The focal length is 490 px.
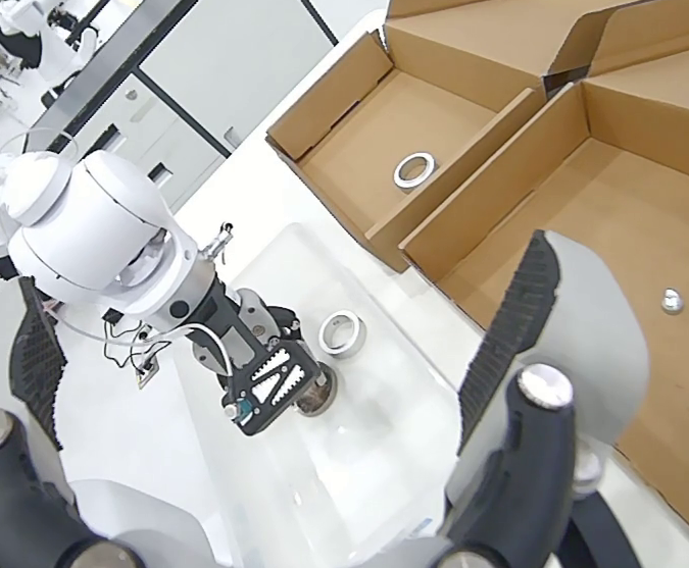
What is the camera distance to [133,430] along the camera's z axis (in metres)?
1.842

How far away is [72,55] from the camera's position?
5.781ft

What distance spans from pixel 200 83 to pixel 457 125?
0.597 meters

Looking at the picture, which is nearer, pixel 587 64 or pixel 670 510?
pixel 670 510

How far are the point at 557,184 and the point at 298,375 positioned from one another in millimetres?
299

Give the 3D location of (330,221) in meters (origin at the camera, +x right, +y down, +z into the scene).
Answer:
(-0.026, -0.077, 0.621)

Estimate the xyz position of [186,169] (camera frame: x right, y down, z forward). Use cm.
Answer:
(-35.2, -24.4, 101.9)

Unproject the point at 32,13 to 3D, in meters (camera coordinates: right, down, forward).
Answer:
(-1.069, -0.917, 1.487)

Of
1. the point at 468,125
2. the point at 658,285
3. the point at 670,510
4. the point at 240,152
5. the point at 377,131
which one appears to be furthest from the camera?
the point at 240,152

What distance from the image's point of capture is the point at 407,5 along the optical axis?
672 mm

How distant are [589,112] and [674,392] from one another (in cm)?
25.2

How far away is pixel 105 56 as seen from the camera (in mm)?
992

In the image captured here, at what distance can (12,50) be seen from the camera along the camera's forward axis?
64.86 inches

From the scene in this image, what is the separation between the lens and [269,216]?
2.296 feet

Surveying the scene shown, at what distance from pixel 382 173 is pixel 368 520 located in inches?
15.12

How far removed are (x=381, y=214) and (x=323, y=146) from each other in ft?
0.647

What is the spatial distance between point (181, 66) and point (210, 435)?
2.331 ft

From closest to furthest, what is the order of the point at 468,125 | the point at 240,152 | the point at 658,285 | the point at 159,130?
the point at 658,285
the point at 468,125
the point at 240,152
the point at 159,130

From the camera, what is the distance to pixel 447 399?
1.404 feet

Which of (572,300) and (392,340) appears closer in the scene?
(572,300)

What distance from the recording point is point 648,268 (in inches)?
15.35

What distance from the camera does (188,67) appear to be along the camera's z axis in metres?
0.909

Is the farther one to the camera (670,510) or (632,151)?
(632,151)
